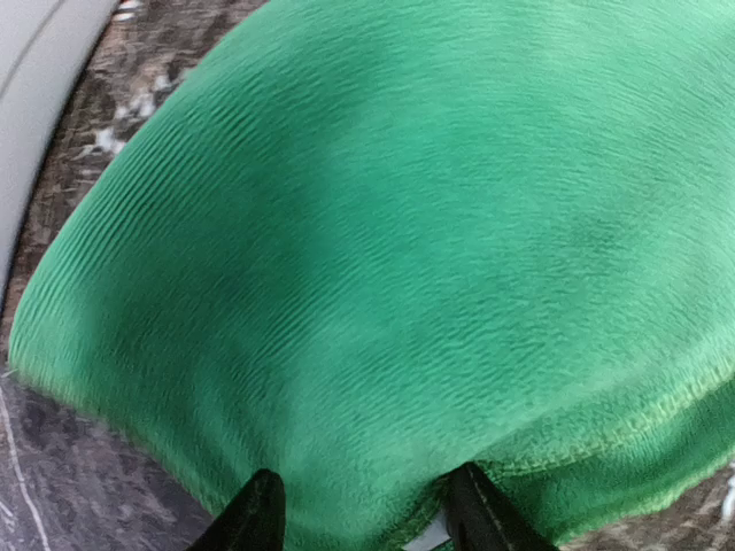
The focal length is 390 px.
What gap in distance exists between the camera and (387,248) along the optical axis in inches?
3.75

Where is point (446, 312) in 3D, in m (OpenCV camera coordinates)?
(0.021, 0.009, 0.094)

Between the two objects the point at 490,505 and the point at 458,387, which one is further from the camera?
the point at 458,387

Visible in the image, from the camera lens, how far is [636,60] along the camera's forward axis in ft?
0.255

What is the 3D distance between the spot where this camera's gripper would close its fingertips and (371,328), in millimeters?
41

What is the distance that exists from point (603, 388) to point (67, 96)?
21.0 cm

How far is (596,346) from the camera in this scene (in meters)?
0.087

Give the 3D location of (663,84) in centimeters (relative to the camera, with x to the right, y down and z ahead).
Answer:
(8.5, -5.3, 7.7)

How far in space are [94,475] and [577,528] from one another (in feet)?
0.639

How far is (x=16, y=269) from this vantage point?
13.9 cm

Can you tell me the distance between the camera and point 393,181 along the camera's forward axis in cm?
9.2

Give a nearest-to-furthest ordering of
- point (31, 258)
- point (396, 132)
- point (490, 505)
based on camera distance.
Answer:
point (490, 505), point (396, 132), point (31, 258)

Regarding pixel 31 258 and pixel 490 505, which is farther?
pixel 31 258

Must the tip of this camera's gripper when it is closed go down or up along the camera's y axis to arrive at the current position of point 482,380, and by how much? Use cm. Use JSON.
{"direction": "up", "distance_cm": 2.8}

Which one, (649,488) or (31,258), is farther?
(31,258)

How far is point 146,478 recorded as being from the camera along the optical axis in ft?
0.419

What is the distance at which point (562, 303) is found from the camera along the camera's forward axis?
8.9cm

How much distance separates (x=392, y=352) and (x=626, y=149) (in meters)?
0.082

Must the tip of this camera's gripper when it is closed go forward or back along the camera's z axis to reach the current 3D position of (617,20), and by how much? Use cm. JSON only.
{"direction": "back", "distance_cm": 1.7}

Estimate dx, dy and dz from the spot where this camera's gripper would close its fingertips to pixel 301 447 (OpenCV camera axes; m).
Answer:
(-0.018, -0.008, 0.008)

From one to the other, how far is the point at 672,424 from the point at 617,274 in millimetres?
50

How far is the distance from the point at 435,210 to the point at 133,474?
0.498ft

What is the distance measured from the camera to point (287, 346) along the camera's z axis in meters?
0.102

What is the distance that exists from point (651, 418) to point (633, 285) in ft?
0.130

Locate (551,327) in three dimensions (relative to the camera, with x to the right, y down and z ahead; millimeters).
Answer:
(48, 13, 90)

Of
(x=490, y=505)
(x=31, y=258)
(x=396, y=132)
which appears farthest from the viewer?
(x=31, y=258)

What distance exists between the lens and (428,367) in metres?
0.095
